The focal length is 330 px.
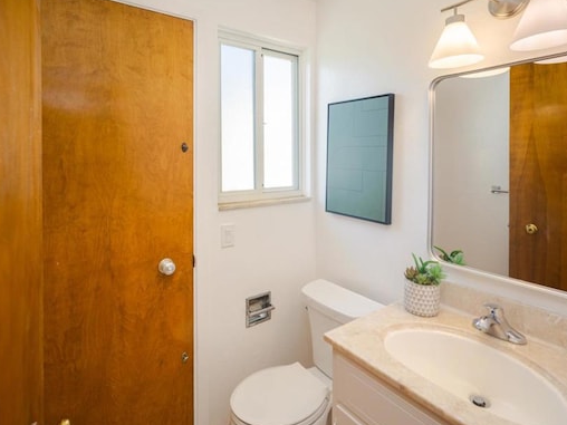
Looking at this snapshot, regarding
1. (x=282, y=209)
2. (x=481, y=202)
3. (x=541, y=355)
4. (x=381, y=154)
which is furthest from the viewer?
(x=282, y=209)

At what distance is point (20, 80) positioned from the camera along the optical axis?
431mm

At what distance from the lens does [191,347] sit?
1.59 meters

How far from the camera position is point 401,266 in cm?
157

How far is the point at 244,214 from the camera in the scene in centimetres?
175

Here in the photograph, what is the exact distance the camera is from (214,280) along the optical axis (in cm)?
166

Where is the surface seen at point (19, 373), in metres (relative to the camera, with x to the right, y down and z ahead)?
(-0.34, 0.21, 0.43)

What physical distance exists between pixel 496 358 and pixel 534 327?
190 mm

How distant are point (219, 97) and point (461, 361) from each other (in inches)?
58.8

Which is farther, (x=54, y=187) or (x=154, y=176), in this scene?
(x=154, y=176)

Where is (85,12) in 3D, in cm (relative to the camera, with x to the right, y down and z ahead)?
(-74, -75, 120)

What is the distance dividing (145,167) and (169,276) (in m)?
0.49

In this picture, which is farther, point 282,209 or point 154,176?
point 282,209

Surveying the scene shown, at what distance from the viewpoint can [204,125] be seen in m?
1.54

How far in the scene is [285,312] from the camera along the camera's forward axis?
1.97 m

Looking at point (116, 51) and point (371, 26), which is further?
point (371, 26)

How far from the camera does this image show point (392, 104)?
1.53 m

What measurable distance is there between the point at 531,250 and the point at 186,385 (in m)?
1.56

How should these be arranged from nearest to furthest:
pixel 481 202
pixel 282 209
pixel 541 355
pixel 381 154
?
pixel 541 355
pixel 481 202
pixel 381 154
pixel 282 209

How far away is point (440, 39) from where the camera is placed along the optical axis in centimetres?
123

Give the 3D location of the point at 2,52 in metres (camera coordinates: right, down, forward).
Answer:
(-0.31, -0.18, 0.36)

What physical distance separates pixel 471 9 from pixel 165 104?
1.27m

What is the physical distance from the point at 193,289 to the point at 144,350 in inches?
12.8
